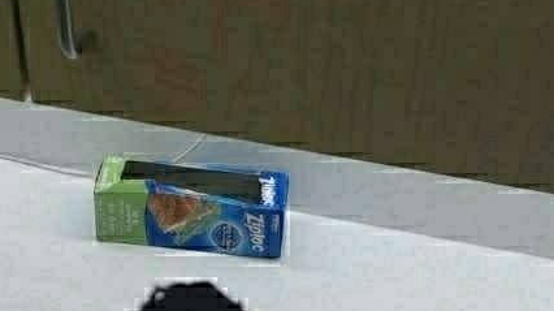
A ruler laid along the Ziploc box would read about 7 in.
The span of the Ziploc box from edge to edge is 3 in.
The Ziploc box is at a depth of 29 in.
